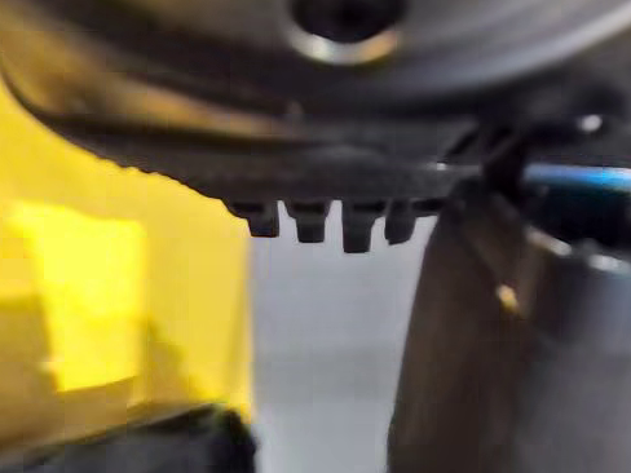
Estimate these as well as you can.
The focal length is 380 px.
1. Camera-to-point (9,54) range, in m? Roughly is fine. Format: JSON
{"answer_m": 0.05}
2. Tell me the distance from the viewpoint to point (490,303). (in m) Roughly is fine. Format: JSON
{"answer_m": 0.05}
3. From the camera, how far is point (252,29), in m? Roughly is fine. Format: JSON
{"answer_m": 0.04}
4. the depth at point (411,193), in m? Roughly is fine. Format: JSON
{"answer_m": 0.07}
5. In the actual world, point (9,54) is how far from point (490,303), in m? Roughly is fine. Format: JSON
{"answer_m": 0.07}
6. camera to point (360,34) distance pls
(in m) Roughly is fine. Format: JSON
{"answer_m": 0.04}
7. Kindly provide the distance between point (581,467) and point (470,235). (in m) Roughly is fine. Format: JSON
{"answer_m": 0.03}
